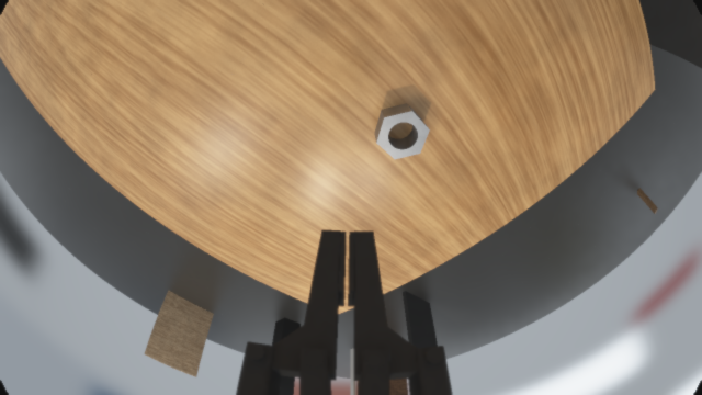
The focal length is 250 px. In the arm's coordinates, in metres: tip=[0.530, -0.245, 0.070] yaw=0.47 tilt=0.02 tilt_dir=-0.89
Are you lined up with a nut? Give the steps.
Nut: pixel (402, 144)
Going straight down, the gripper lands at: (349, 116)
Gap right in the image ~ 0.045 m
Gap up in the image ~ -0.020 m
Image right, in the arm's axes = (cos(yaw), sin(yaw)) = (cos(0.47), sin(0.47)) = (0.892, 0.453)
Image up, in the arm's axes = (-sin(yaw), cos(yaw)) = (-0.453, 0.892)
Move = gap right * image right + gap up * image up = 0.045 * (0.892, 0.453) + (-0.020) * (-0.453, 0.892) = (0.049, 0.003) m
New position = tip + move = (0.530, -0.245) + (0.049, 0.003) = (0.579, -0.242) m
Distance to move = sqrt(0.049**2 + 0.003**2) = 0.049 m
Lined up (within 0.02 m)? 0.049 >= 0.02, so no
